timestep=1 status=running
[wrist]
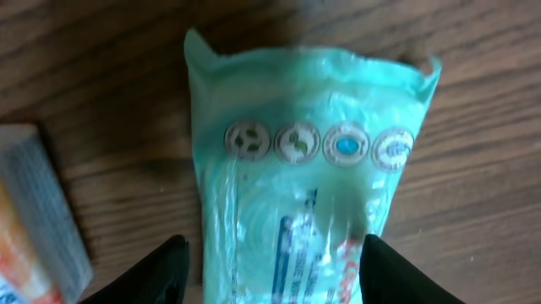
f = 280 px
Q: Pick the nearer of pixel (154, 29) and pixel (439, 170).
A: pixel (154, 29)
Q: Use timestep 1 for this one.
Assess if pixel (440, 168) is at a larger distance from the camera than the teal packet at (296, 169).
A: yes
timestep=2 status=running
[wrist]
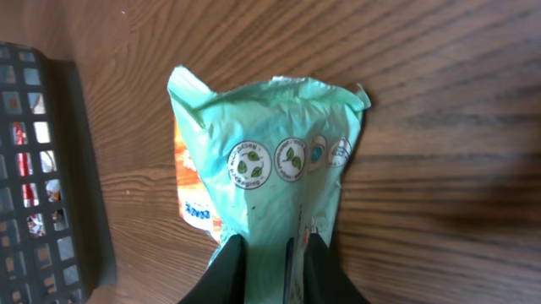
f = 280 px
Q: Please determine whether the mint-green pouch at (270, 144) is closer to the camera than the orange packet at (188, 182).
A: yes
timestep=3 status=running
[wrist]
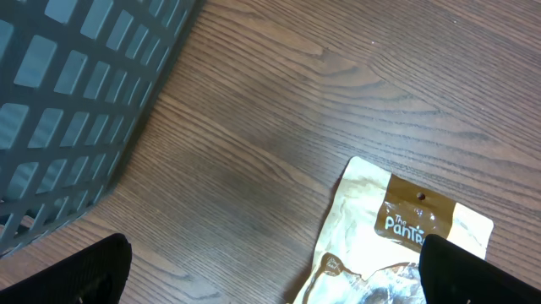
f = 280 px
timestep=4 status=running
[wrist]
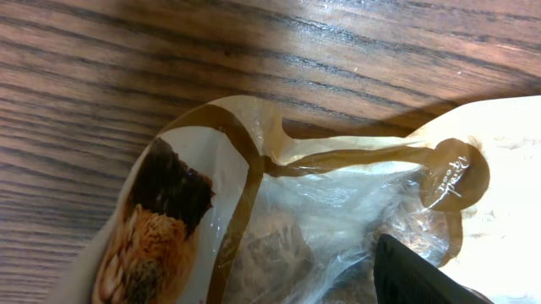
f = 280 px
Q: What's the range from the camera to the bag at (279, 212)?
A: 3.6 inches
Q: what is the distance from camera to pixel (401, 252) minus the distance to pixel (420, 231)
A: -0.9 inches
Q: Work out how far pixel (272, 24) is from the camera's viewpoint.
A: 3.0 inches
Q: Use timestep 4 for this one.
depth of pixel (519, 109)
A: 3.5 inches
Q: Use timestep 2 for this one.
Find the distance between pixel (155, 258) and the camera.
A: 11.4 inches
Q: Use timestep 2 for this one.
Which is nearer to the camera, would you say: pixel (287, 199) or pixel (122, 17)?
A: pixel (287, 199)
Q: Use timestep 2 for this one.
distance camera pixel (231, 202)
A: 3.5 inches
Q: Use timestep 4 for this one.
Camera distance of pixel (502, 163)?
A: 3.8 inches
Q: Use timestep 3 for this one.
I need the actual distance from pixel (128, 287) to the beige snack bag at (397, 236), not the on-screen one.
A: 11.7 inches
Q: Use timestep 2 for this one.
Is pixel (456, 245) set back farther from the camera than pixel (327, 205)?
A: no
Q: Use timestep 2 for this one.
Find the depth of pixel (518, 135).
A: 3.3 inches
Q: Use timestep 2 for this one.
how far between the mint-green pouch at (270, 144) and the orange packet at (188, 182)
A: 3.9 inches
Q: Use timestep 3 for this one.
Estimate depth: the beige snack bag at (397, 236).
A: 10.2 inches
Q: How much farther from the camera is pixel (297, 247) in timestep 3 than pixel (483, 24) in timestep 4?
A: 8.3 inches
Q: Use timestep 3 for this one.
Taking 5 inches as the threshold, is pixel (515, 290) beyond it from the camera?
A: no
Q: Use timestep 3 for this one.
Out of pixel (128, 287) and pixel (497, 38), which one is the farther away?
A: pixel (128, 287)
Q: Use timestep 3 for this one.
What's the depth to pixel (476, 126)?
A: 10.7 inches
